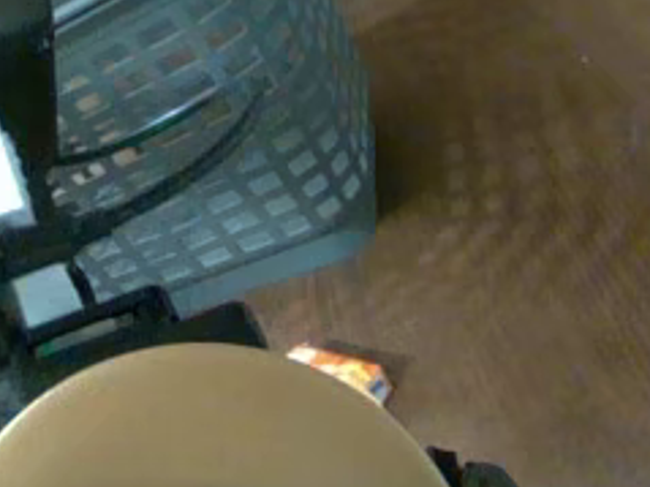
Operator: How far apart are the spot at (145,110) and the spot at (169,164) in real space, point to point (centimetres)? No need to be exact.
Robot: About 5 cm.
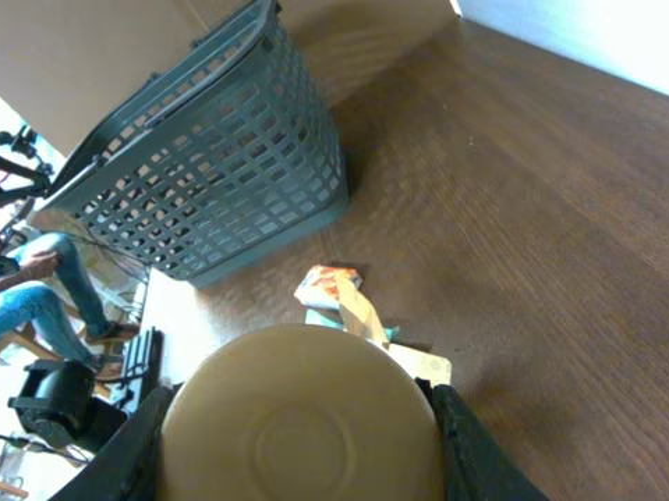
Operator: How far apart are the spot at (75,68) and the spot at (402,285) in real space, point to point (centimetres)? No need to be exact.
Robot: About 76 cm.
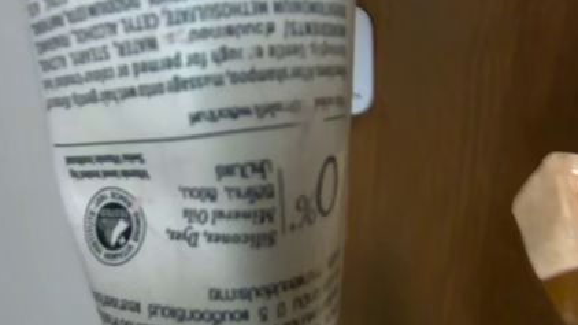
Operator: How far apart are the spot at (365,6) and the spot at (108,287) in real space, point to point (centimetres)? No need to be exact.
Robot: About 39 cm.
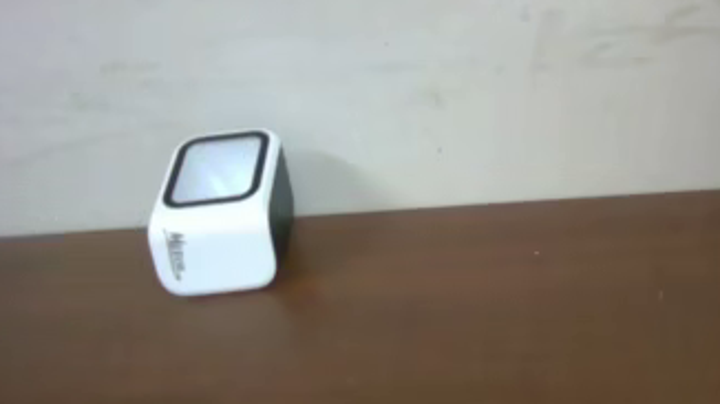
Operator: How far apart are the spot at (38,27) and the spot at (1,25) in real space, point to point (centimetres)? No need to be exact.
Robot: About 3 cm.
